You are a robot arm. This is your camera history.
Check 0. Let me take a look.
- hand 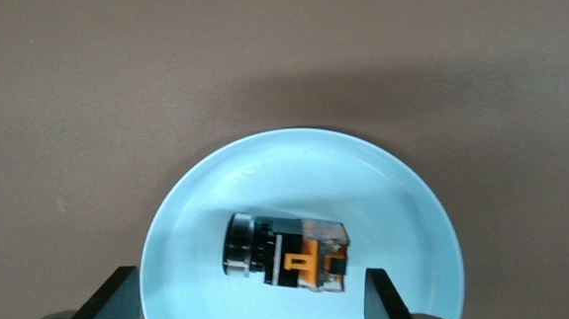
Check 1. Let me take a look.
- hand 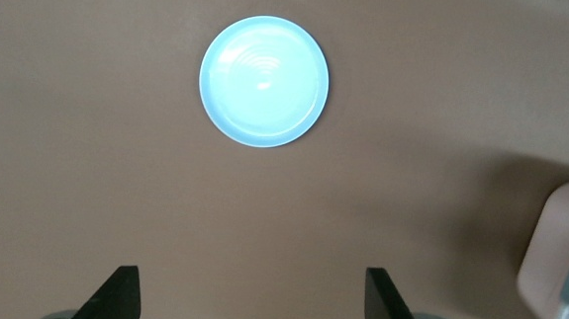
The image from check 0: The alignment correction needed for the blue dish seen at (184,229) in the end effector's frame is 4.5 cm to the left and 0.6 cm up.
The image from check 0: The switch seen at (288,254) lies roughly 4.2 cm from the fingertips.
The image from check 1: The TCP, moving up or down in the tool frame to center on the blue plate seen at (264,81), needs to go 11.9 cm up.
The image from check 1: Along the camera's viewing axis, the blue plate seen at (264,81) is 55.7 cm out.
